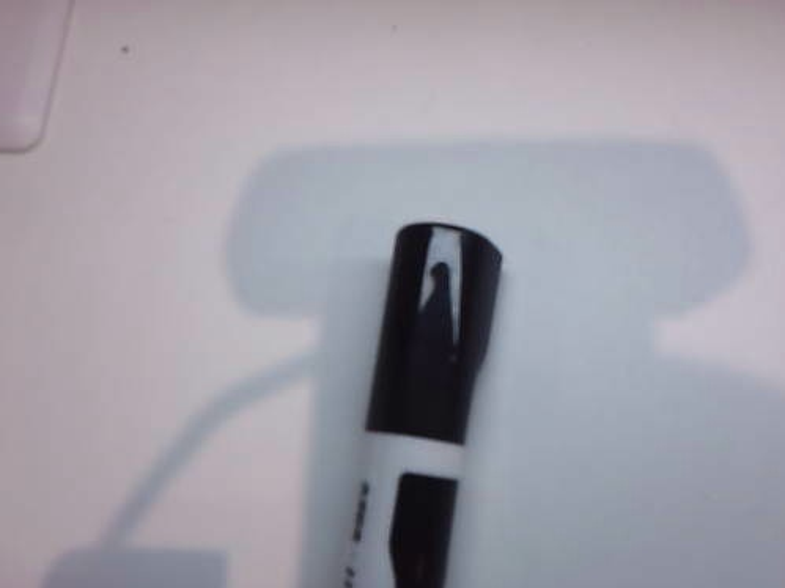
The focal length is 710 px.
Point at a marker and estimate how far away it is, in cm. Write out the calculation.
Position in the image: (444, 275)
Edges: (360, 486), (455, 501)
Size in pixels = √((455 - 360)² + (501 - 486)²) = 96 px
True size ≈ 1.4 cm
Depth = focal length · true size / size in pixels = 710 · 1.4 / 96 = 10.4 cm
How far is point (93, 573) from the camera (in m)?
0.12
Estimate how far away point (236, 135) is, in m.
0.13
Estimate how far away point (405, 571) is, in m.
0.10
